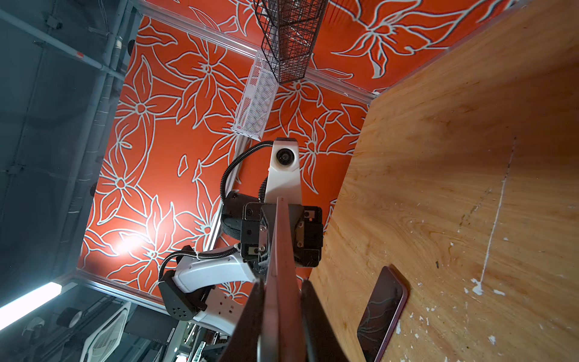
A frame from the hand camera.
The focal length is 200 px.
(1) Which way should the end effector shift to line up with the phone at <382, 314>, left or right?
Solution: right
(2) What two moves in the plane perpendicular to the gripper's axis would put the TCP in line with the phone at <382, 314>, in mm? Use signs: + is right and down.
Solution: (175, 269)
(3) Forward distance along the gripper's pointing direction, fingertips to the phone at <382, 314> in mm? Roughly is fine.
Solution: 147
